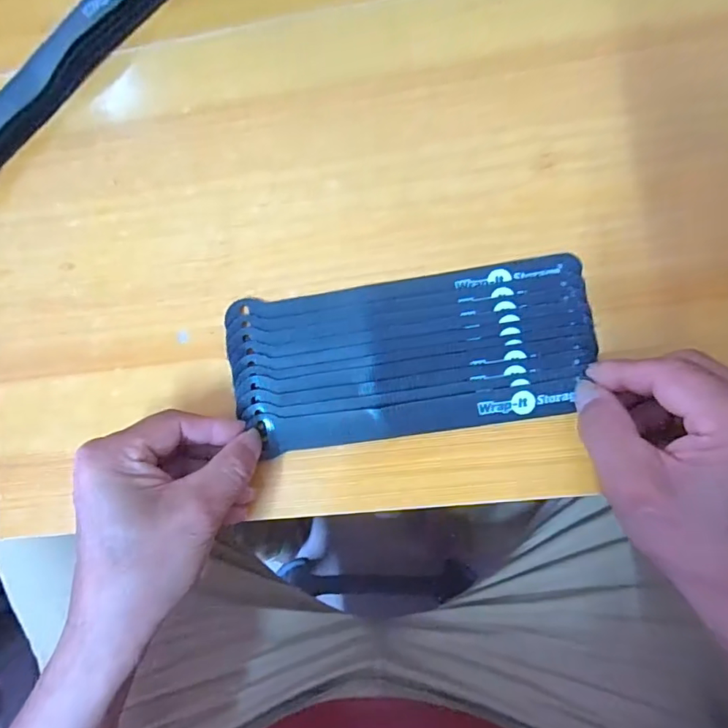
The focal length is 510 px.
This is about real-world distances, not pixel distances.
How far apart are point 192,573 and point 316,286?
0.173 metres

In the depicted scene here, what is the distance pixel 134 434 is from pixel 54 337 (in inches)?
4.58

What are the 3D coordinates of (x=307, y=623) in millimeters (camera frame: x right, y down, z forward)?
(-47, 209, 391)

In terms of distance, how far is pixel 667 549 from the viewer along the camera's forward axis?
0.234m

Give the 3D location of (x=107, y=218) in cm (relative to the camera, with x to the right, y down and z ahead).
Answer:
(-16.2, -9.1, 31.0)

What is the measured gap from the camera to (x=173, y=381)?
0.982 ft

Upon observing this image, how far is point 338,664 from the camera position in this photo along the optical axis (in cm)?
37.6

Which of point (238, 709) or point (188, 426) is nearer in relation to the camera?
point (188, 426)

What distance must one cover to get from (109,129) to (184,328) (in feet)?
0.447

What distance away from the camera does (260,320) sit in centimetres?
30.0

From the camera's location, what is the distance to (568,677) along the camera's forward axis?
0.360m

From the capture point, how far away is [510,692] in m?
0.362

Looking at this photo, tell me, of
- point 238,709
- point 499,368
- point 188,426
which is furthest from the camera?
point 238,709

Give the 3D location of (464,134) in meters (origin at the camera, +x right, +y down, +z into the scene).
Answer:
(0.055, -0.130, 0.309)

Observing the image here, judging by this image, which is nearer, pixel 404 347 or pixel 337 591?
pixel 404 347

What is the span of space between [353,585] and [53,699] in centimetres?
59.5

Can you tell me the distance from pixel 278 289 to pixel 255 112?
0.364ft

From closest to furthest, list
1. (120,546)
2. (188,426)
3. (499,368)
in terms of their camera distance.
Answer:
(120,546) → (188,426) → (499,368)

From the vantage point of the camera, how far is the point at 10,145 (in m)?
0.306

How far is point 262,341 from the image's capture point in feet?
0.973

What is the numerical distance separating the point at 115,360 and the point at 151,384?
0.090 feet

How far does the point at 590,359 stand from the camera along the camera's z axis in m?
0.296

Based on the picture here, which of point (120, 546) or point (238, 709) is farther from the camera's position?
point (238, 709)
